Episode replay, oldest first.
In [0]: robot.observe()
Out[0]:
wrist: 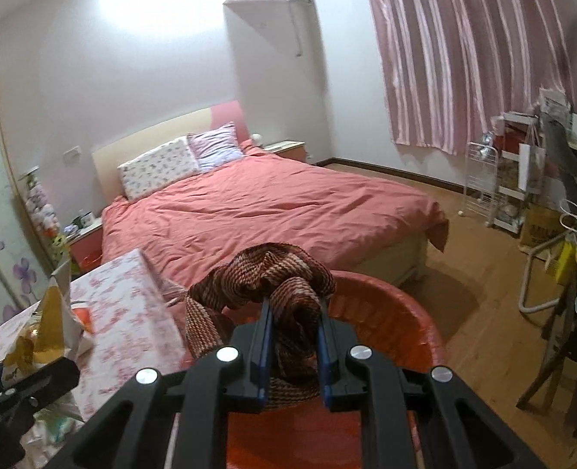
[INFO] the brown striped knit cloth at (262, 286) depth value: 0.12 m
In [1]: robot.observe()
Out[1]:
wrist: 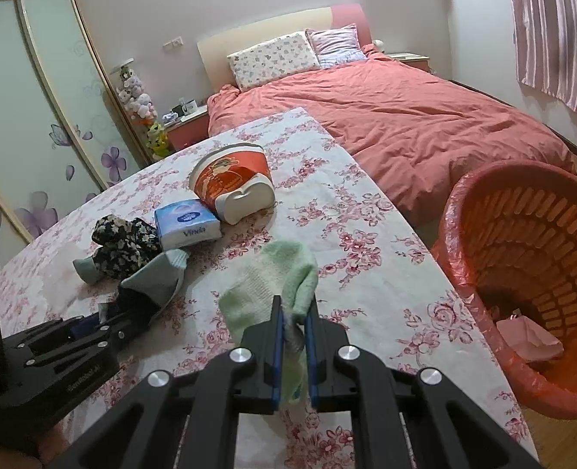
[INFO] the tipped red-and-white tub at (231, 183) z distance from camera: 0.24 m
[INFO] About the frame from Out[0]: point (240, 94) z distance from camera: 2.38 m
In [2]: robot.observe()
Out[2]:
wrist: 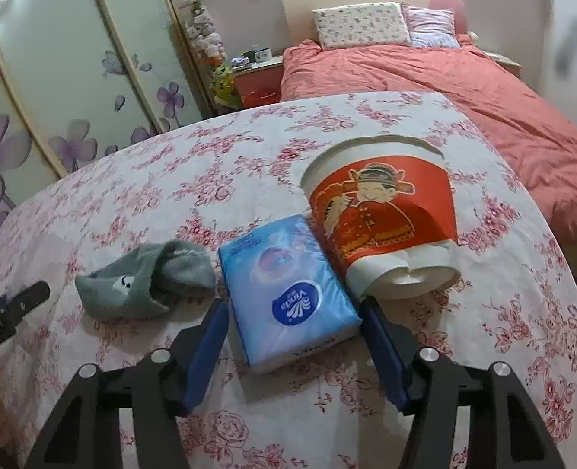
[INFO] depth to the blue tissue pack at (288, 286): 0.12 m
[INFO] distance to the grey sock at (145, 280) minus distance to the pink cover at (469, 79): -0.79 m
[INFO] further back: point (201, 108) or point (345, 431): point (201, 108)
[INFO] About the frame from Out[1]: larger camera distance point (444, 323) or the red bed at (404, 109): the red bed at (404, 109)
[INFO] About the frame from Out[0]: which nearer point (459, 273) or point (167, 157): point (459, 273)
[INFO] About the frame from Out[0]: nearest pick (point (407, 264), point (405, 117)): point (407, 264)
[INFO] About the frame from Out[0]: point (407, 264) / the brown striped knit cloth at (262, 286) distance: 1.17 m
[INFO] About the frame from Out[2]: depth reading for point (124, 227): 0.22 m
